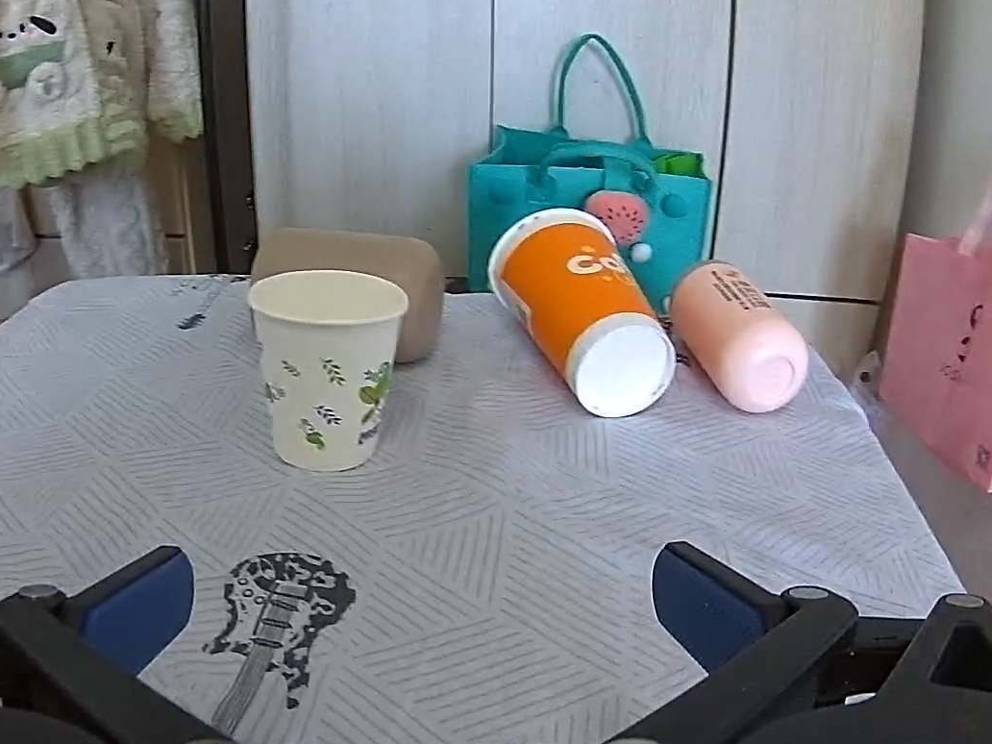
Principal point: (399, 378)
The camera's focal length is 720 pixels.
Roughly where is the orange cup relative to the camera, in centimeters? Use x right, y down, z forward for the axes and give x, y, z.
(8.8, -4.2, 37.5)

Give the pink bottle's coordinates in the camera frame, in centimeters, with axes x right, y down, z forward.
(17.9, -3.1, 36.7)

